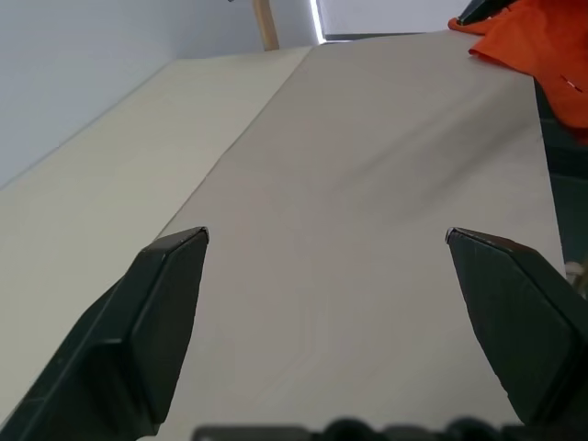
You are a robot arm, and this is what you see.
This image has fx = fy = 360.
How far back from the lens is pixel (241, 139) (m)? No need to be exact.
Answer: 0.55 metres.
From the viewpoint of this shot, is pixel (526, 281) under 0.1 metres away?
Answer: Yes.
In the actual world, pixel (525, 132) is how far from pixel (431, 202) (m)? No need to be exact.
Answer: 0.15 metres.
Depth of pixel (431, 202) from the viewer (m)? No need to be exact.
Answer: 0.35 metres.
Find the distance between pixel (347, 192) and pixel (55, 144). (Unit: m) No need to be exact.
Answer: 0.63 metres.
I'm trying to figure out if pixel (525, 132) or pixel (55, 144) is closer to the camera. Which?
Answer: Pixel (525, 132).
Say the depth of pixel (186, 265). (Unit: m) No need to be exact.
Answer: 0.08 metres.
